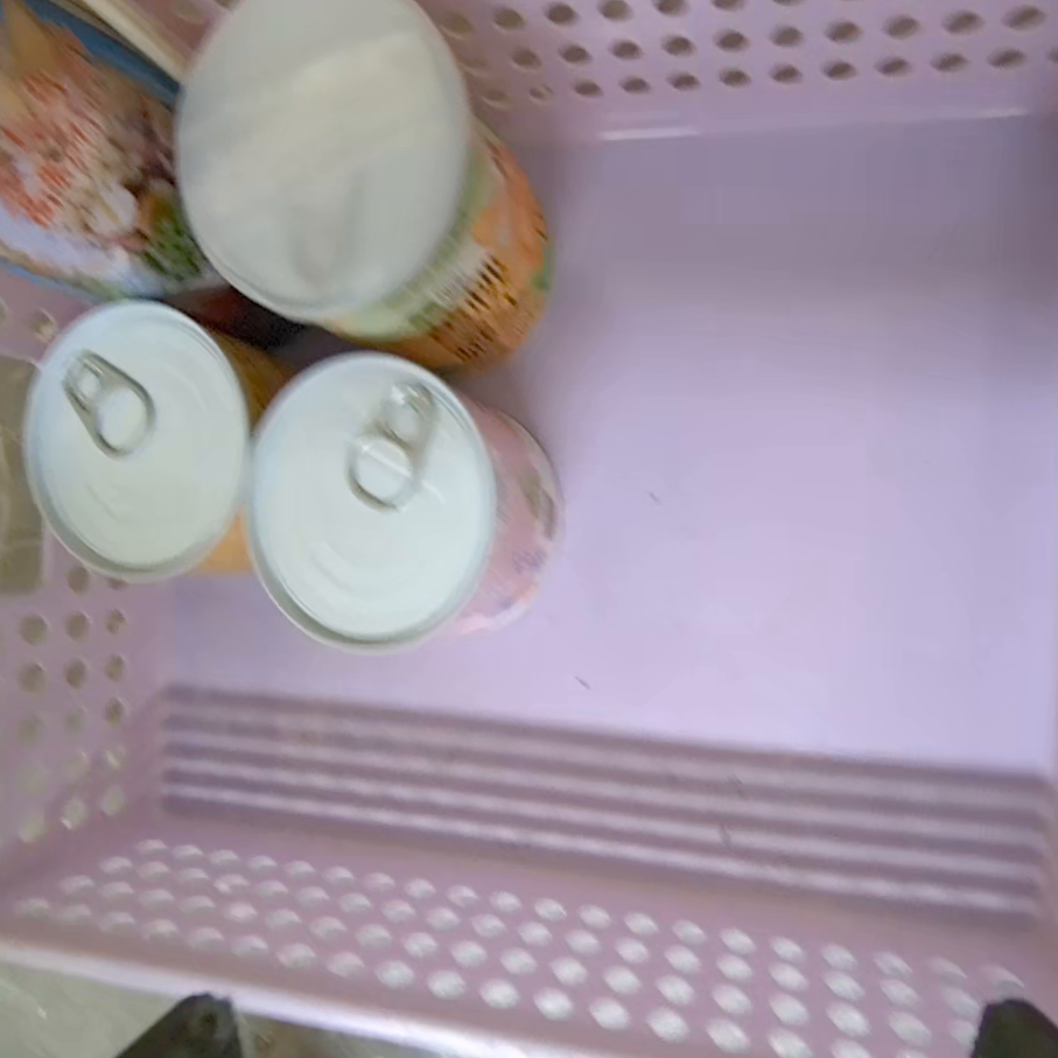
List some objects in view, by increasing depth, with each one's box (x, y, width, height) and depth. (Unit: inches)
- tin can: [247, 353, 314, 297], 8.5 in
- tin can: [23, 302, 263, 279], 9.1 in

